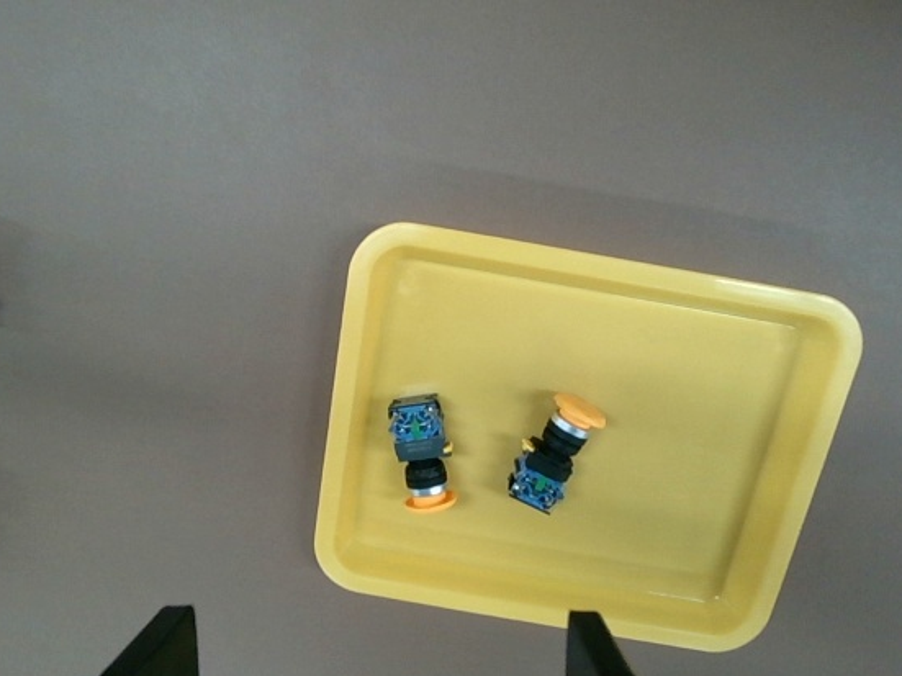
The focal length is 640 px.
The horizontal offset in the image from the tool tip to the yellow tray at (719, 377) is 213 millimeters right.
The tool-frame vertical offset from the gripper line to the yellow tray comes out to 40 millimeters up.
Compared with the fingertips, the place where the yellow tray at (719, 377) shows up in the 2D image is higher.
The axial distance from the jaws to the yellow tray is 279 millimeters.
